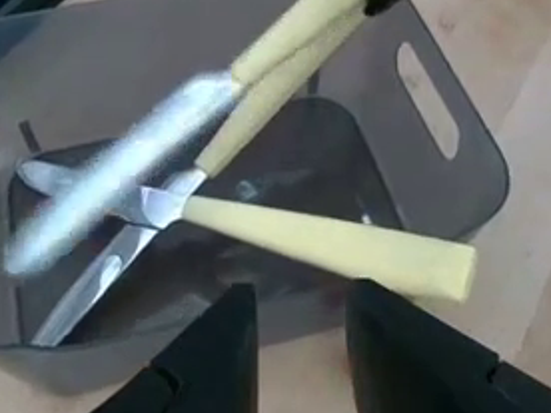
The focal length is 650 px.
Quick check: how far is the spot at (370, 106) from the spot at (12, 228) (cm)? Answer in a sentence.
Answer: The actual distance between the spot at (370, 106) and the spot at (12, 228) is close to 17.7cm.
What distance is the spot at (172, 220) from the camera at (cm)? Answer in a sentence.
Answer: The camera depth at the spot at (172, 220) is 25.3cm.
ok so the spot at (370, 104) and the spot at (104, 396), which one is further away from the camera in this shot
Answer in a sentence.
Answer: Measured from the camera, the farther of the spot at (370, 104) and the spot at (104, 396) is the spot at (370, 104).
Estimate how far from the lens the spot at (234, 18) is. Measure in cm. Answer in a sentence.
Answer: Relative to the camera, the spot at (234, 18) sits at a depth of 28.3cm.
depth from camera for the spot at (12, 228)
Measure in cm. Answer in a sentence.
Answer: The estimated depth of the spot at (12, 228) from the camera is 28.9cm.
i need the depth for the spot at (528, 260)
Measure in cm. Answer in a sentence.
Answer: In this image, the depth of the spot at (528, 260) is roughly 29.3cm.
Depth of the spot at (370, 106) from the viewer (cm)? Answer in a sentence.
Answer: The camera sees the spot at (370, 106) at a depth of 31.5cm.
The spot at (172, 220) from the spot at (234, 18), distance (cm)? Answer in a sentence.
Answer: The distance of the spot at (172, 220) from the spot at (234, 18) is about 9.6cm.
